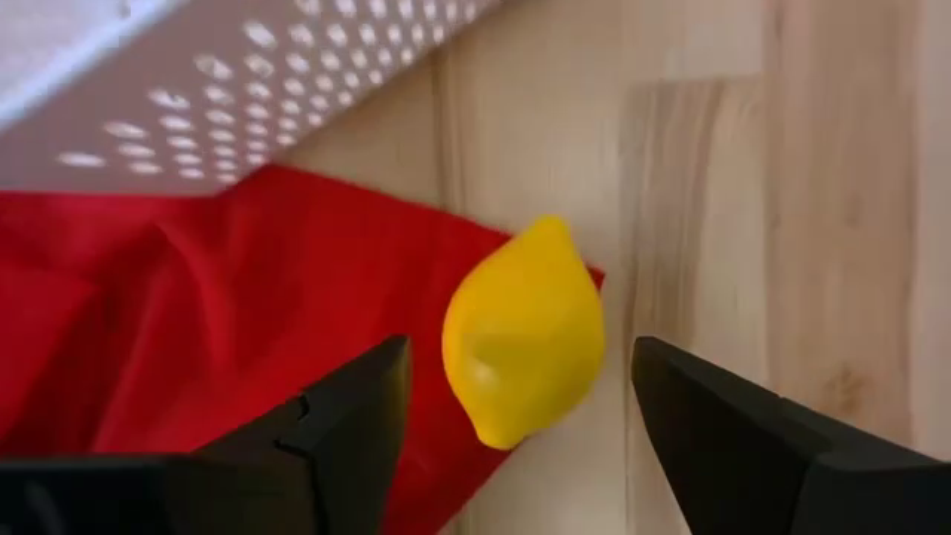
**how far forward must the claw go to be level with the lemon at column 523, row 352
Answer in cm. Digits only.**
1.0

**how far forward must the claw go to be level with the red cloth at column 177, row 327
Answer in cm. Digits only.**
4.5

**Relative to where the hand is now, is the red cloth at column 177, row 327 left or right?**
left

